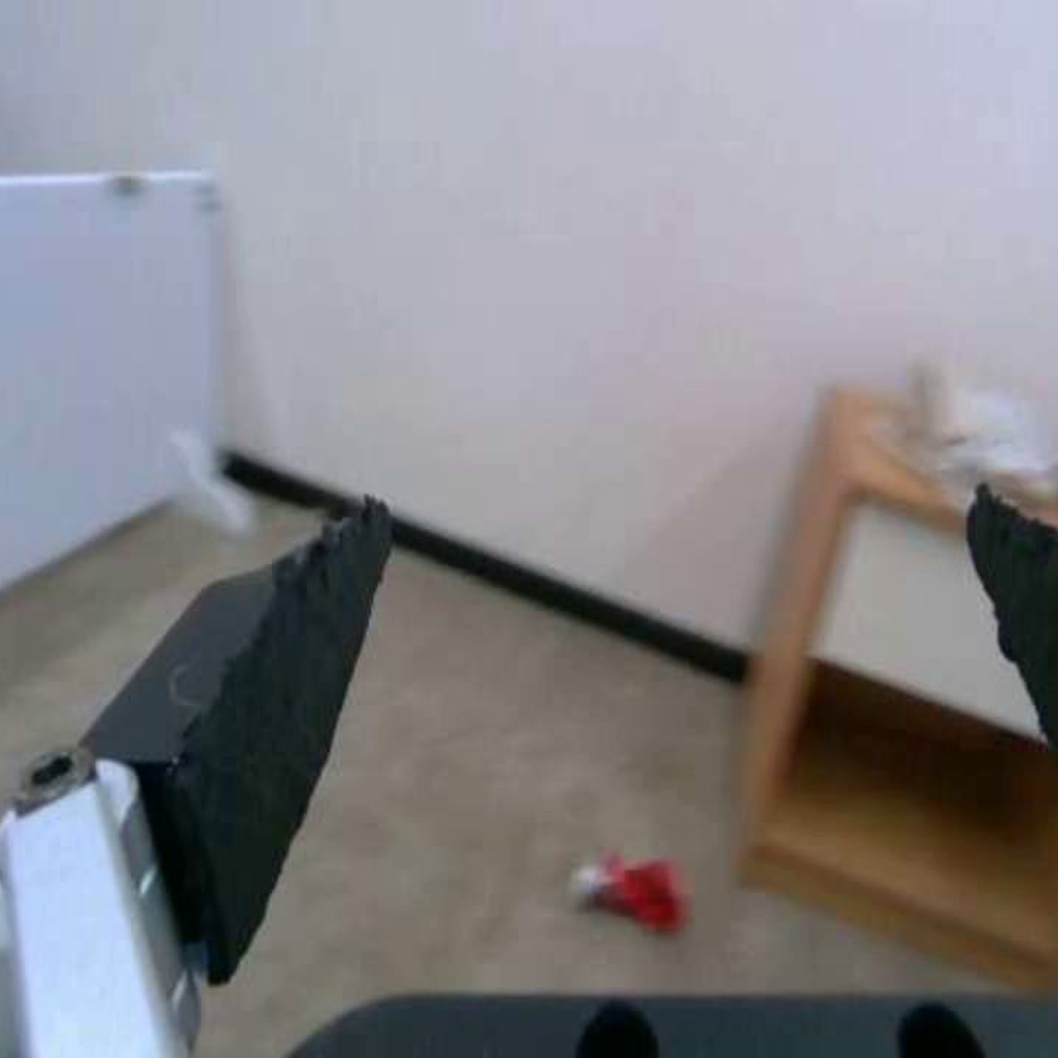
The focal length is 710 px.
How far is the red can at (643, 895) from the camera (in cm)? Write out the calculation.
Physical size ≈ 13.5 cm
Edges: (571, 891), (684, 898)
Size in the image = sqrt((684 - 571)^2 + (898 - 891)^2) = 113 px
Depth = focal length * physical size / size in the image = 710 * 13.5 / 113 = 84.8 cm
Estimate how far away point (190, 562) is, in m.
1.114
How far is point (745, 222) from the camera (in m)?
1.013
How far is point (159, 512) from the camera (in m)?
1.181
